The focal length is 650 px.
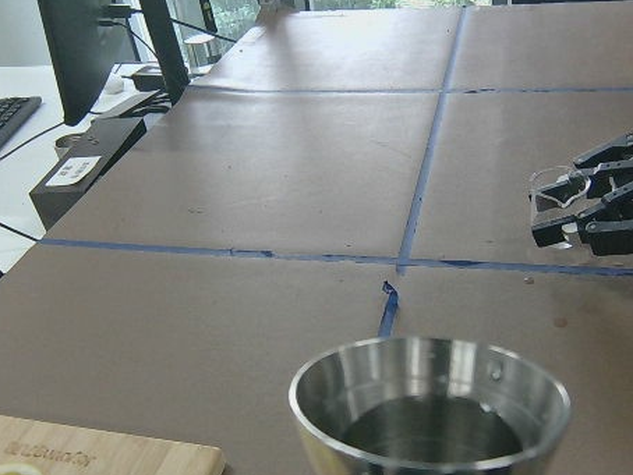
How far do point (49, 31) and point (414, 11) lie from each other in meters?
0.684

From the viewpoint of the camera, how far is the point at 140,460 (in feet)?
1.452

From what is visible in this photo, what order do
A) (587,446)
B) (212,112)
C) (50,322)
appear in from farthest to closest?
(212,112)
(50,322)
(587,446)

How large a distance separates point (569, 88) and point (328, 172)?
0.375 m

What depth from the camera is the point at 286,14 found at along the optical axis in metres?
1.333

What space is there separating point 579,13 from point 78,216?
90.3 centimetres

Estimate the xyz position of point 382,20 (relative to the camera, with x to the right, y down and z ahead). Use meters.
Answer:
(0.125, -0.407, 1.226)

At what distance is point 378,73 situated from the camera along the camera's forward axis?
3.316 ft

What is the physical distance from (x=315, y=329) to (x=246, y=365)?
0.066 meters

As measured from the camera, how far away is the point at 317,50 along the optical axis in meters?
1.128

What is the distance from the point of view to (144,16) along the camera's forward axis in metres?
1.068

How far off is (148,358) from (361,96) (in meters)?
0.537

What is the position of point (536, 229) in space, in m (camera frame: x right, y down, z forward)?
(0.189, -0.007, 0.546)

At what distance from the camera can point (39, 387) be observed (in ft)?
1.773

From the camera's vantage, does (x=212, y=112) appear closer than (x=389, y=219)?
No

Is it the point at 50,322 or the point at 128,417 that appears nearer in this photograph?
the point at 128,417

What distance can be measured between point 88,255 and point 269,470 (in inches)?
13.88

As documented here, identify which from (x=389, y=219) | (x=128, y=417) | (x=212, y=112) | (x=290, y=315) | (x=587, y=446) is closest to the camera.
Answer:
(x=587, y=446)

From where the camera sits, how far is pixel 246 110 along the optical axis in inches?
37.57

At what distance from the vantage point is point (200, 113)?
0.964m

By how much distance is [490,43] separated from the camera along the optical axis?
1.055m

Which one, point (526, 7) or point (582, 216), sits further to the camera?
point (526, 7)

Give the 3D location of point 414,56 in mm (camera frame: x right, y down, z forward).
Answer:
(160, -294, 1054)
